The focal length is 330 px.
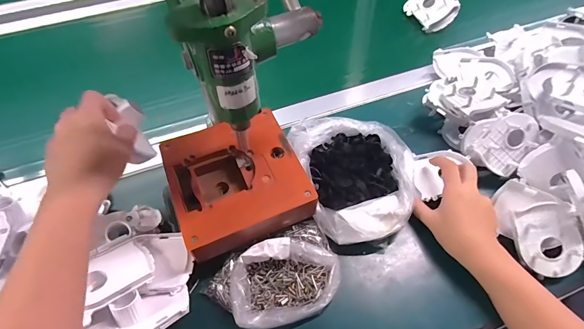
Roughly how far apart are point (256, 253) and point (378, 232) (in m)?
0.141

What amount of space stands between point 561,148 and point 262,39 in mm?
391

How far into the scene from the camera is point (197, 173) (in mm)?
412

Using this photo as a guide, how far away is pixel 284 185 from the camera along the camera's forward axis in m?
0.383

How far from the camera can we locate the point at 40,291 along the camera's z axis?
232 mm

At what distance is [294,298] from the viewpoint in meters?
0.372

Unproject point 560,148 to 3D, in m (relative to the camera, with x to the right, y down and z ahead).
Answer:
(0.333, -0.020, 0.411)

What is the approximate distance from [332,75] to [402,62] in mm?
252

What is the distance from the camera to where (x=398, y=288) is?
0.391 m

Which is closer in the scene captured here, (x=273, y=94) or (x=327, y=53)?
(x=327, y=53)

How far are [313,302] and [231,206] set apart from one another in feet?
0.461

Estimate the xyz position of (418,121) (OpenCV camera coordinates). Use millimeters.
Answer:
(200, -68, 525)

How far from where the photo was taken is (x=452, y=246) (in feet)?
1.248

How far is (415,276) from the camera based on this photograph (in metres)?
0.394

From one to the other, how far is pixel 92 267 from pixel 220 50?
0.864 ft

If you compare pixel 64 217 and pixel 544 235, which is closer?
pixel 64 217

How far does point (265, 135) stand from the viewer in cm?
42.0

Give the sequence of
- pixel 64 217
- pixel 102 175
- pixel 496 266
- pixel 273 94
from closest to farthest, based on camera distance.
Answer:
pixel 64 217 < pixel 102 175 < pixel 496 266 < pixel 273 94

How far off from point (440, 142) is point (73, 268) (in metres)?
0.478

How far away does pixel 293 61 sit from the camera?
3.948 ft

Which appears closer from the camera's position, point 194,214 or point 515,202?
point 194,214

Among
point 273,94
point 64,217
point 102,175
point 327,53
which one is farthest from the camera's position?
point 273,94

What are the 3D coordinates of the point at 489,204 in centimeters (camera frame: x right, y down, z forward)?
(23.2, 4.7, 39.0)
